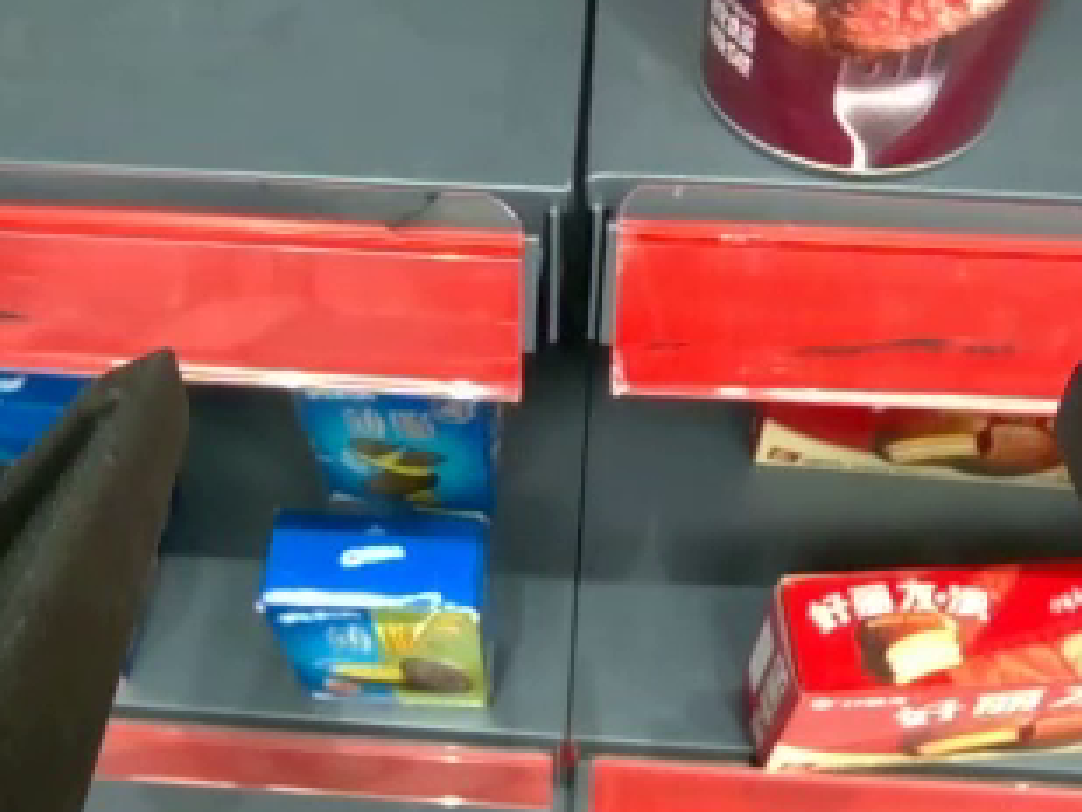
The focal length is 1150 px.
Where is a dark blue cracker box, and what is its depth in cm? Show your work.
Location: (369, 600)
Endpoints: (260, 606), (481, 611)
Apparent size = √((481 − 260)² + (611 − 606)²) = 221 px
Real size ≈ 9.2 cm
Distance = focal length × real size ÷ apparent size = 1150 × 9.2 ÷ 221 = 47.9 cm
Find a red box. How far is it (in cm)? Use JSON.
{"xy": [954, 659], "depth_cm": 47.6}
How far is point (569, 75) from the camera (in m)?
0.252
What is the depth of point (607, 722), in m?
0.561
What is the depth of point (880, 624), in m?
0.483
